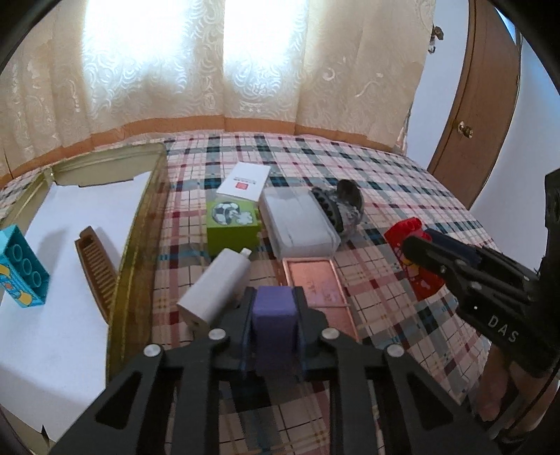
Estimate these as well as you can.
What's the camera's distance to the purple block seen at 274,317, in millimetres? It's roughly 90 mm from the lens.
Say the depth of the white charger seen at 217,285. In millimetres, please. Maybe 110 mm.
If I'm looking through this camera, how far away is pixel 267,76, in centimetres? I'd say 30.5 cm.
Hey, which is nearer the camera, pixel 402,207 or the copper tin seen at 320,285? the copper tin seen at 320,285
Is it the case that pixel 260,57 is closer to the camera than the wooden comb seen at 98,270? No
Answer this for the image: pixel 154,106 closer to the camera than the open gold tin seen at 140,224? No
